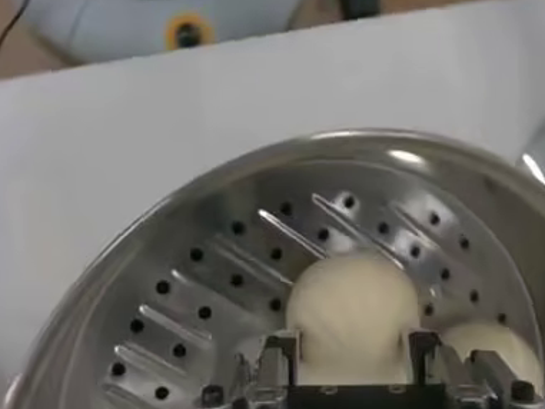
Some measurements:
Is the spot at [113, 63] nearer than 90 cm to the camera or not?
Yes.
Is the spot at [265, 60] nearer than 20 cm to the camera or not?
No.
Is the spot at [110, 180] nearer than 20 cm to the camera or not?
No.
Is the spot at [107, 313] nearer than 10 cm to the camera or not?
No.
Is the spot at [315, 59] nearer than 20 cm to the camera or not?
No.
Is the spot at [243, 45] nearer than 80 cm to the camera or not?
Yes.
